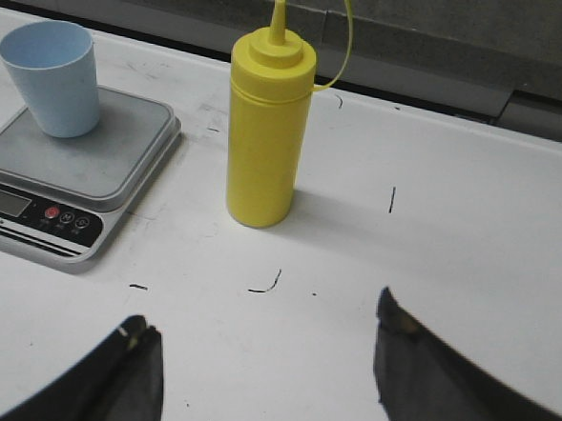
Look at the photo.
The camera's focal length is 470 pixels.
- How far does the cup sit to either side of the jaws in inches? No need to be exact. Format: JSON Use signs: + is right.
- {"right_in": -8}
- left/right + up/down from the gripper axis to the bottle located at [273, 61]
In inches, please. No need to be exact. Format: JSON Count right and up as positive.
- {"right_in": 0, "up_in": 2}
- Tell me whether the jaws would still fall short of the bottle once pushed 20 inches along their axis. Format: JSON
- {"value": false}
- Along the viewing direction, how far away is the cup in inches? No need to be exact. Format: JSON
- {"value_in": 17}
- Along the gripper frame's vertical axis, how far is the cup from where the gripper points in inches? No need to be exact. Format: JSON Use signs: + is up.
- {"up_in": 2}
